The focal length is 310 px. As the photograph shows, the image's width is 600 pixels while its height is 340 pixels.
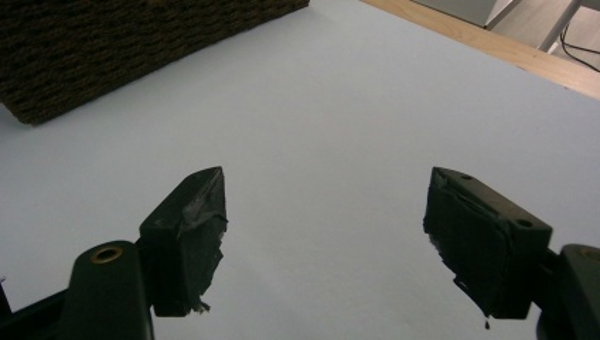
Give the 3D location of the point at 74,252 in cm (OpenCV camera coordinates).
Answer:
(-16.2, 6.0, 21.9)

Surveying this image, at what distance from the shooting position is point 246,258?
0.720 feet

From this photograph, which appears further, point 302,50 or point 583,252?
point 302,50

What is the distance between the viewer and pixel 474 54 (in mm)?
378

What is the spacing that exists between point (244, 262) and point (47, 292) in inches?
5.12

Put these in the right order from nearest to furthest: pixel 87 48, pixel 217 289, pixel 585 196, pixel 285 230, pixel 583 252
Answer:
pixel 583 252
pixel 217 289
pixel 285 230
pixel 585 196
pixel 87 48

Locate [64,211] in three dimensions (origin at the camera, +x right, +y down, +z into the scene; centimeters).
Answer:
(-18.3, 3.3, 23.8)

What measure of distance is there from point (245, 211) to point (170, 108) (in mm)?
146

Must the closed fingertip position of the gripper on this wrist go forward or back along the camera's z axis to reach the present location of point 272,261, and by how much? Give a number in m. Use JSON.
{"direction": "forward", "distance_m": 0.106}

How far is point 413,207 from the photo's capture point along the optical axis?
24.6cm

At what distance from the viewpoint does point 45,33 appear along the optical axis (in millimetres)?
252

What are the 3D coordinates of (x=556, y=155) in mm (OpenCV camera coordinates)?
(238, -13, 282)

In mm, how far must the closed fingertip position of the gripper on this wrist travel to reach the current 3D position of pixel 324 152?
169

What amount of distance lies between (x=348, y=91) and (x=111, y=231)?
25.5cm

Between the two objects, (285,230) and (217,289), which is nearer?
(217,289)

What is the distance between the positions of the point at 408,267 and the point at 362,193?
0.07 m

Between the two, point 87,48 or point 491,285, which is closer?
point 491,285

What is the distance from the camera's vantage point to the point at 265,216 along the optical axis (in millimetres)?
239

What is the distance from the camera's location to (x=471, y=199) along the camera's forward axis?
80 mm

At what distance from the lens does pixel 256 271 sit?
0.21 meters

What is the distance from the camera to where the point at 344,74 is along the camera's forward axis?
34.8 centimetres

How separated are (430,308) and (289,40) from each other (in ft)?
1.08

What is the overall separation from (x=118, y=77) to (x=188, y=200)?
302mm

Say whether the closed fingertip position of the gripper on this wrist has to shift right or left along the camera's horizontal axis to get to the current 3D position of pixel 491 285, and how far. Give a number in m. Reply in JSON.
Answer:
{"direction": "right", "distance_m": 0.037}

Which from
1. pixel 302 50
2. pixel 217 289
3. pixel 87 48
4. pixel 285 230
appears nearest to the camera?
pixel 217 289

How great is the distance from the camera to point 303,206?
24.5cm

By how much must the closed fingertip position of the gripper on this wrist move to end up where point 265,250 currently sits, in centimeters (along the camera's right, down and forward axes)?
(-3.4, 5.2, 11.1)
